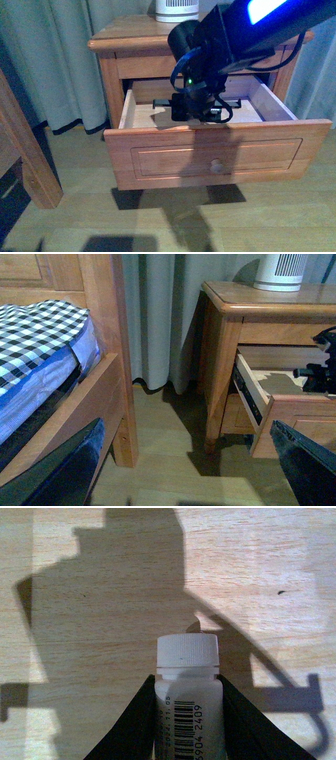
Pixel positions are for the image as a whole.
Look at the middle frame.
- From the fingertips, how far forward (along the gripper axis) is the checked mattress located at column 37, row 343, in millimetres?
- Estimated 178mm.
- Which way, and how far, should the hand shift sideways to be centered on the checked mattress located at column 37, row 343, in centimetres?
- Estimate: 17.5cm left.
